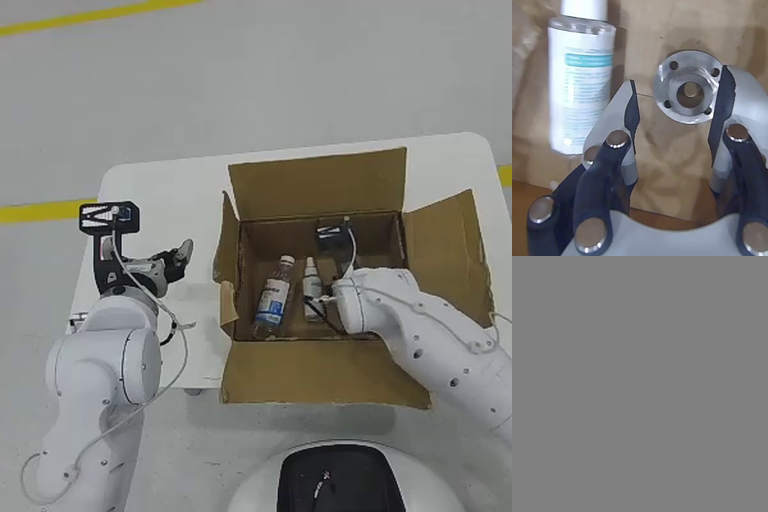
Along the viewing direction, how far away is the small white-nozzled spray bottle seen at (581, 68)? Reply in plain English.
Roughly 138 mm from the viewpoint.

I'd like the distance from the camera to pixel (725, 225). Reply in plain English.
Pixel (725, 225) sits about 64 mm away.

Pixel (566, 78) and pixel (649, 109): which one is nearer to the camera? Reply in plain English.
Pixel (566, 78) is closer to the camera.

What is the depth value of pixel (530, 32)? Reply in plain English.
I'd say 167 mm.

